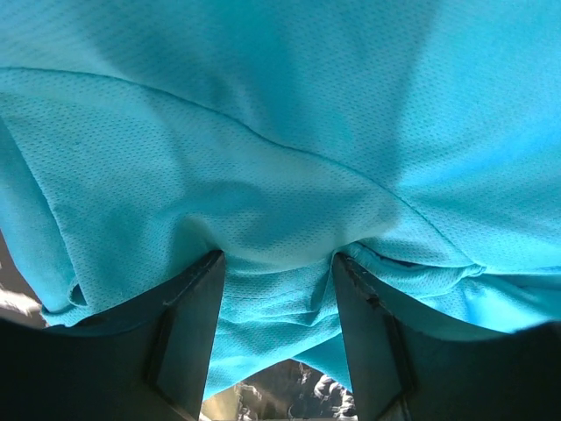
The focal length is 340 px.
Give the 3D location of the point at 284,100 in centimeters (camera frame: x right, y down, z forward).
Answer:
(0.1, -3.5, 10.4)

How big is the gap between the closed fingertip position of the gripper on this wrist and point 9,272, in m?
0.124

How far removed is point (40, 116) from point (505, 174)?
0.153m

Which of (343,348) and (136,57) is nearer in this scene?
(136,57)

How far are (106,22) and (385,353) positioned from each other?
0.351ft

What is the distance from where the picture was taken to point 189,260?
0.133 meters

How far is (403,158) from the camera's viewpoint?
0.112 meters

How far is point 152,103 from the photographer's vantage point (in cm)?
10.3

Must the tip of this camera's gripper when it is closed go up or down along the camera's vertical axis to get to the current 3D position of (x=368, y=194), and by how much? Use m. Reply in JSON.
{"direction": "up", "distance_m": 0.026}

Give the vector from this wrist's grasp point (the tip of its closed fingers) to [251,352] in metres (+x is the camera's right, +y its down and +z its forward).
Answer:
(-0.013, 0.046, 0.013)

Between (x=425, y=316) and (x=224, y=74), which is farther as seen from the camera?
(x=224, y=74)

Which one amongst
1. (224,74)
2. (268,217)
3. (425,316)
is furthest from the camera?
(268,217)

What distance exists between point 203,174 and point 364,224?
6.1 centimetres

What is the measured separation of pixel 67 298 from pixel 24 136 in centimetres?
6.8

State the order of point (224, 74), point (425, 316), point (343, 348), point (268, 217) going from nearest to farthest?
point (425, 316) < point (224, 74) < point (268, 217) < point (343, 348)

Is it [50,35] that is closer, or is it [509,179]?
[50,35]

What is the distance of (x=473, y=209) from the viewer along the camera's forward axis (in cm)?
12.3

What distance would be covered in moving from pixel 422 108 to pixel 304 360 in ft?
0.434

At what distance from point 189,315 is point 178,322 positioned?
1.1cm

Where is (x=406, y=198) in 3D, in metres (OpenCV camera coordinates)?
(0.044, -0.005, 0.122)

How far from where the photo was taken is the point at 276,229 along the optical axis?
0.127 m

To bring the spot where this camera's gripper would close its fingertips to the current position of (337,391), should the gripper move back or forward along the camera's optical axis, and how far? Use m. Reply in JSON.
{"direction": "forward", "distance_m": 0.103}

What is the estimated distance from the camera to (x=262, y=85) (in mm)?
102

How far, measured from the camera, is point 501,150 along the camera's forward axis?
11.2cm

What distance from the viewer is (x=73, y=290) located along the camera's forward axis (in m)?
0.138

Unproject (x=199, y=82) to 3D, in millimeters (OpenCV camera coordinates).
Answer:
(-24, -39, 101)

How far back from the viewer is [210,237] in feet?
0.427
